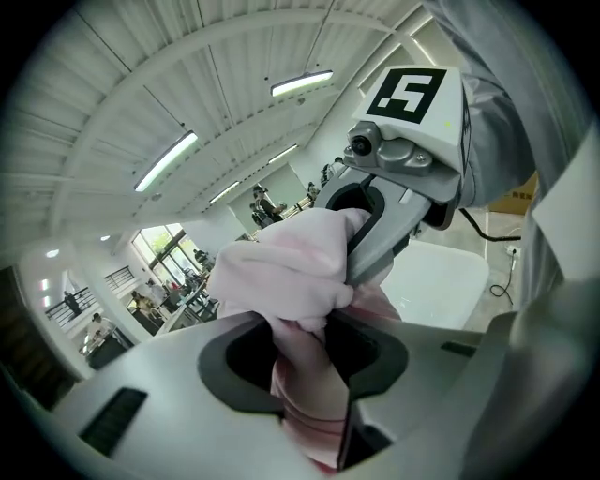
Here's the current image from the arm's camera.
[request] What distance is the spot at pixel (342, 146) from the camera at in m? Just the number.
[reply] 3.99
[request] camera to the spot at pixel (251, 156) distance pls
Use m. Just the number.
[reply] 3.94
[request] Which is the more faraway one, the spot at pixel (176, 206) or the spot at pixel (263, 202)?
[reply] spot at pixel (176, 206)
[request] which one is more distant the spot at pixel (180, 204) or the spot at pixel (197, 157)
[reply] spot at pixel (180, 204)
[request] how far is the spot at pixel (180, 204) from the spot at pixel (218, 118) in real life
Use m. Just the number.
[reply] 2.92
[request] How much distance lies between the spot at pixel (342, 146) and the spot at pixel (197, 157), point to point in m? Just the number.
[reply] 4.08
